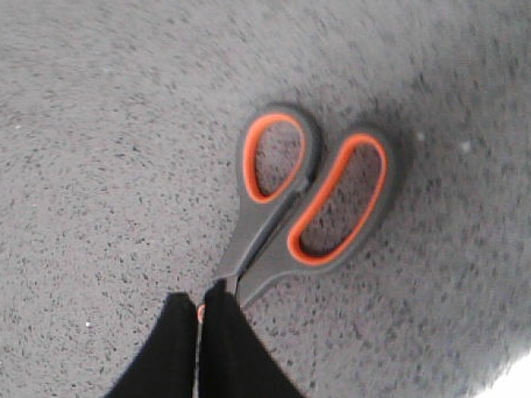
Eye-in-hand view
[request] Tell me if the scissors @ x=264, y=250 is further right than the fingers.
[reply] yes
[request] Robot self-check: advance 30cm in gripper direction; still short of the scissors?
[reply] no
